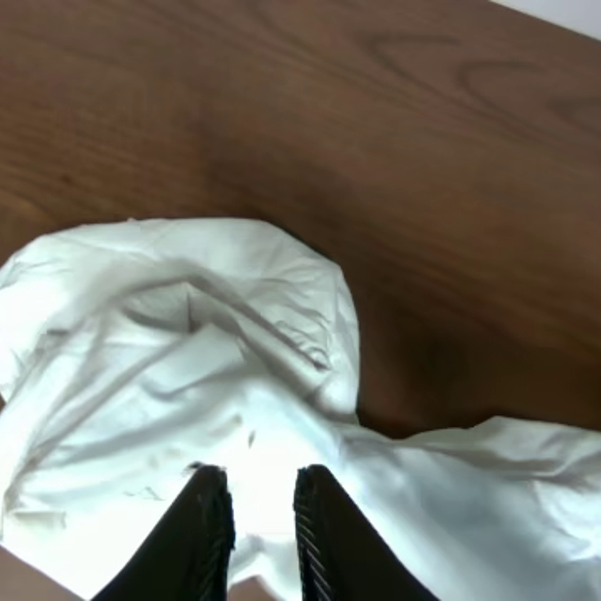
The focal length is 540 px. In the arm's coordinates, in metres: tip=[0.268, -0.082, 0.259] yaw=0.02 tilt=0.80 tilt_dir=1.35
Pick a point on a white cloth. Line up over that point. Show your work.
White cloth: pixel (157, 333)
Spot straight below the gripper: (159, 481)
Gap right in the picture ≈ -0.012 m
Gap up in the picture ≈ 0.073 m
Picture right, in the arm's axes = (cos(yaw), sin(yaw)) = (cos(0.02), sin(0.02)) = (1.000, 0.020)
Picture up, in the arm's axes = (-sin(yaw), cos(yaw)) = (-0.020, 1.000)
Move = gap right × picture right + gap up × picture up = -0.012 × (1.000, 0.020) + 0.073 × (-0.020, 1.000) = (-0.013, 0.073) m
Target = tip + move = (0.268, -0.082) + (-0.013, 0.073) = (0.255, -0.009) m
Distance to move = √((-0.013)² + 0.073²) = 0.074 m
Lined up before the move (within 0.02 m)? 0.074 ≥ 0.02, so no
